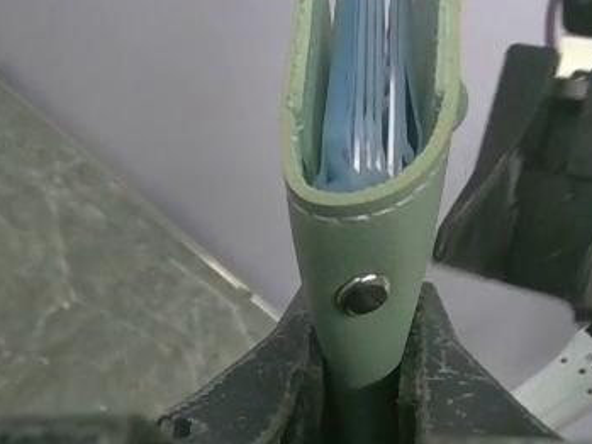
camera-to-surface at (228, 14) distance (mm) ... 874
camera-to-surface at (426, 72) distance (mm) ... 95
camera-to-surface at (460, 244) distance (mm) ... 243
camera-to-surface at (377, 31) distance (mm) ... 106
camera-to-surface at (358, 366) distance (mm) ... 99
